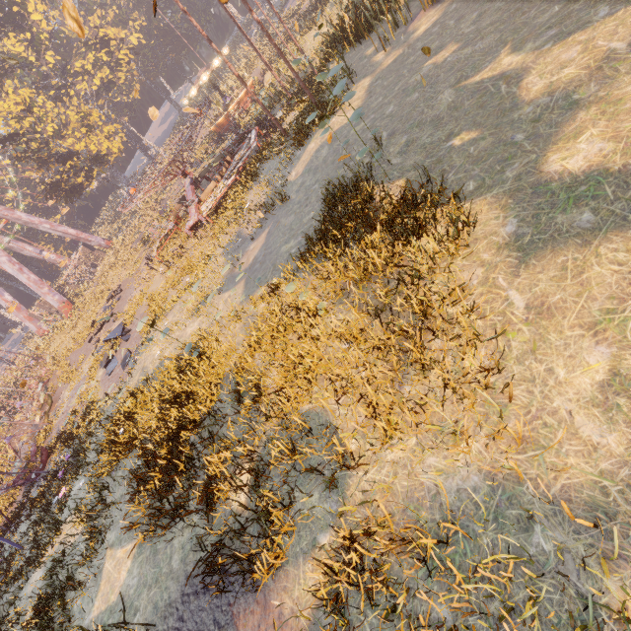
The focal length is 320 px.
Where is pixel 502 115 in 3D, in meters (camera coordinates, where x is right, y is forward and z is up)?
(3.70, 6.25, 3.96)

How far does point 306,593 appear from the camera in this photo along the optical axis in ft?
13.9

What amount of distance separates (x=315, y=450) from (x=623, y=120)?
6.70 metres

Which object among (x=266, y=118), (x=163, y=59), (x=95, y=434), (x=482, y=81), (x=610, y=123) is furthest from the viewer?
(x=163, y=59)

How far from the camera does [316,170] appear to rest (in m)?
11.6

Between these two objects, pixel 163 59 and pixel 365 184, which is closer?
pixel 365 184

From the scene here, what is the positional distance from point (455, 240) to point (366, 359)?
2.52 m

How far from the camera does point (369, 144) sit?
9.51 meters

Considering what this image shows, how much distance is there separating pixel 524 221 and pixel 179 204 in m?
26.7

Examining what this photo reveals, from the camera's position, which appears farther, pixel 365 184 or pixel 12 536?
pixel 12 536

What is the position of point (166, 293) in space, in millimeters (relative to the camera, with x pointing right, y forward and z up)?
(-8507, 17969, 1263)

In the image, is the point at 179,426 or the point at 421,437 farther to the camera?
the point at 179,426

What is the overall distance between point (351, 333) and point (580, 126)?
487cm

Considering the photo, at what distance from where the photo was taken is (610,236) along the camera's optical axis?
3879 millimetres

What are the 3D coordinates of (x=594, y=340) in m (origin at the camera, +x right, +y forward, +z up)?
(3.07, 3.47, -0.28)

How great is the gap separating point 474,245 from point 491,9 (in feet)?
28.2

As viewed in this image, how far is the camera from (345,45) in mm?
17312

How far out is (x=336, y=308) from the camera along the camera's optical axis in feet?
21.6

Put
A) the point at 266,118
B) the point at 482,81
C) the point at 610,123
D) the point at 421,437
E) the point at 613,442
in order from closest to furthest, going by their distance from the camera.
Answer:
the point at 613,442
the point at 421,437
the point at 610,123
the point at 482,81
the point at 266,118

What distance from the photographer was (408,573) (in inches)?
137

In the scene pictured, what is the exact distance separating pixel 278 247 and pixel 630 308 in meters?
8.59

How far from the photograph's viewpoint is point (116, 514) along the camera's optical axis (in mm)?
8078

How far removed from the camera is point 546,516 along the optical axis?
3074 mm
